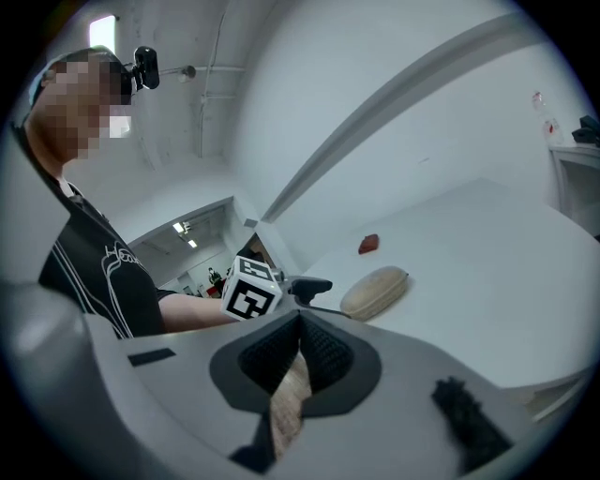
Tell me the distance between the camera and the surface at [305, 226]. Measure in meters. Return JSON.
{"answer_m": 1.8}

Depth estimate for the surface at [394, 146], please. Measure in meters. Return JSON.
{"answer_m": 0.8}

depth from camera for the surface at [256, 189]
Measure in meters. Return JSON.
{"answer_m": 1.9}

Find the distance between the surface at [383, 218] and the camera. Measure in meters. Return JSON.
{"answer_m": 0.9}

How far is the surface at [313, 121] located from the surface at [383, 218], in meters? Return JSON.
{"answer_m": 0.9}

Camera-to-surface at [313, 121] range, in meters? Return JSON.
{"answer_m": 0.9}

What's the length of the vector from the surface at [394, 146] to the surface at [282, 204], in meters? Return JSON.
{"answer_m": 1.5}

